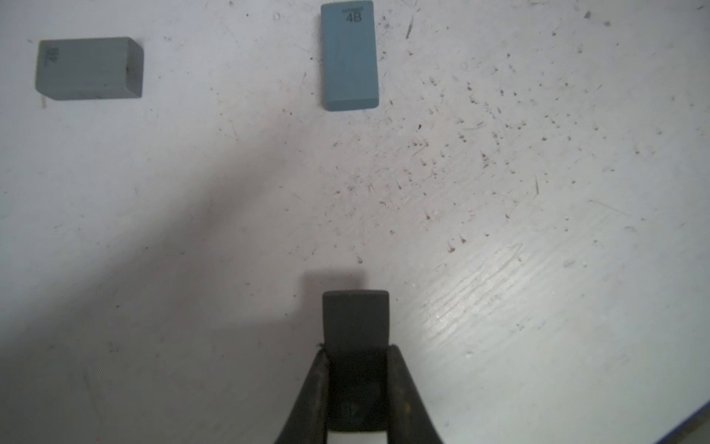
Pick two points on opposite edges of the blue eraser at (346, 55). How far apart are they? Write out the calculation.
Real span ≈ 2.5 cm
Endpoints: (321, 56), (376, 54)
Span in the image = √((376 - 321)² + (56 - 54)²) = 55 px
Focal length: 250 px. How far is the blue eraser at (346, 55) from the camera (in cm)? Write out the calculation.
Depth = focal length × real span / span in the image = 250 × 2.5 / 55 = 11.4 cm
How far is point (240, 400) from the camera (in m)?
0.114
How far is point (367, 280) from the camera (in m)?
0.115
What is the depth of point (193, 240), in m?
0.119
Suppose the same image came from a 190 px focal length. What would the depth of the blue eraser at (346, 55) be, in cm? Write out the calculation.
Depth = focal length × real span / span in the image = 190 × 2.5 / 55 = 8.6 cm
